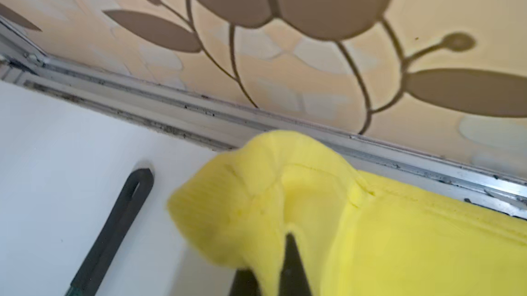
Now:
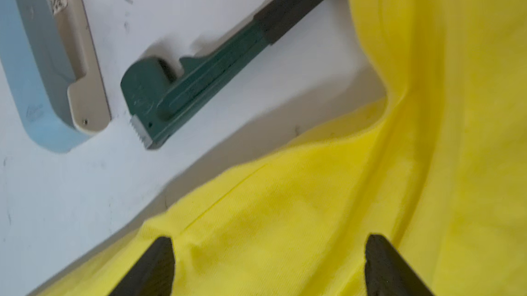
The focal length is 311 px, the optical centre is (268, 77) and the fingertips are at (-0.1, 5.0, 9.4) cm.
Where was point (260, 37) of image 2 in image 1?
out of view
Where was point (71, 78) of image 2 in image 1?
out of view
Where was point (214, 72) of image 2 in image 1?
out of view
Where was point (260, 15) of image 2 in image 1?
[76, 280]
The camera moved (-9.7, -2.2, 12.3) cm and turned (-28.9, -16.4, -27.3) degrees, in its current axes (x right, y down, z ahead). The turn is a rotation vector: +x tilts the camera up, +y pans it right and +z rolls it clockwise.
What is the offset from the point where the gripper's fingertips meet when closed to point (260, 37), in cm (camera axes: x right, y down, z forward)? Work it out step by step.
In image 1: out of view, so can't triangulate
Depth by eye ≈ 21.8 cm
Right of the camera ≈ -0.6 cm
Down from the camera ≈ -2.6 cm
Offset = (right, down, depth) − fingertips = (-0.6, -2.6, 21.8) − (-0.1, 5.0, 9.4) = (-0.5, -7.6, 12.4) cm
Between the fingers? no
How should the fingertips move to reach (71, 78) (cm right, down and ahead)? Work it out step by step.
In image 1: out of view, so can't triangulate
Depth by eye ≈ 25.1 cm
Right of the camera = (x − centre x) × depth ÷ focal length = (71 − 268) × 25.1 ÷ 311 = -15.9 cm
Down from the camera = (y − centre y) × depth ÷ focal length = (78 − 77) × 25.1 ÷ 311 = 0.1 cm
Offset = (right, down, depth) − fingertips = (-15.9, 0.1, 25.1) − (-0.1, 5.0, 9.4) = (-15.8, -4.9, 15.7) cm
Between the fingers? no
